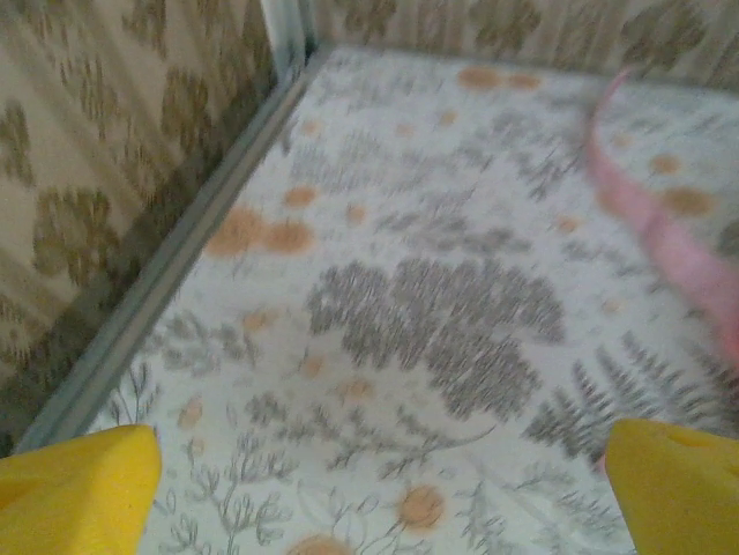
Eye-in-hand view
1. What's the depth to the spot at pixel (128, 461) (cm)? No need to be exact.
8
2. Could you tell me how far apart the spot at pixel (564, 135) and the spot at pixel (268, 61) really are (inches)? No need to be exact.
12
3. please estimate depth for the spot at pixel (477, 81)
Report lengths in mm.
412
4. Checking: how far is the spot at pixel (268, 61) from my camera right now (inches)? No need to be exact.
19
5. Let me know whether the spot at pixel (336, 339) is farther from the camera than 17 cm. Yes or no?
yes
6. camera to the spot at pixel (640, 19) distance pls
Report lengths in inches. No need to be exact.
16
